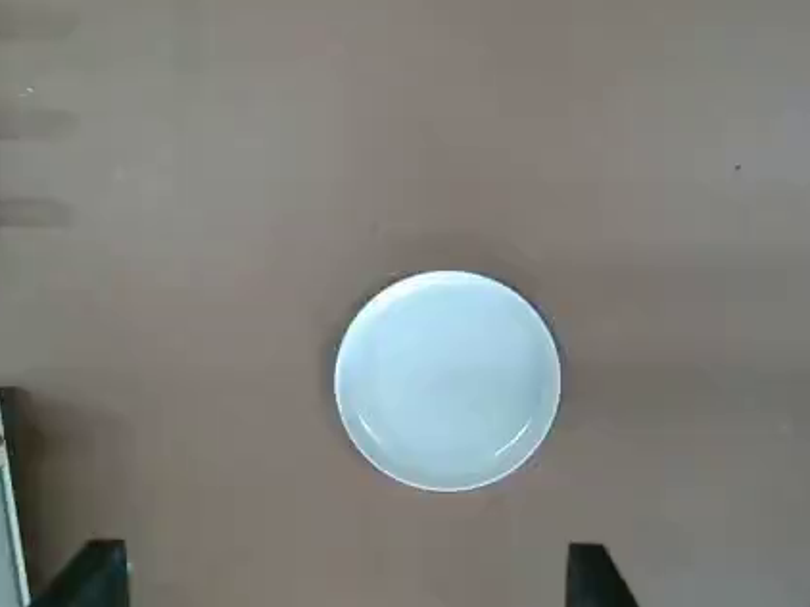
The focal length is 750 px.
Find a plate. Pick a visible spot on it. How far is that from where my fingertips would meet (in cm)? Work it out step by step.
Where the fingertips would meet: at (351, 554), depth ~ 15.6 cm
Plate: at (450, 373), depth ~ 62.0 cm
Forward = object depth - fingertip depth = 62.0 - 15.6 = 46.4 cm
Right of the fingertips ~ 5.7 cm
Down from the fingertips ~ 0.0 cm
Straight-line distance = sqrt(forward**2 + right**2 + down**2) = sqrt(46.4**2 + 5.7**2 + 0.0**2) = 46.7 cm
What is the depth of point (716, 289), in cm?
61.2
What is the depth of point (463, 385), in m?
0.621
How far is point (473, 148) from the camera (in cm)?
60.1
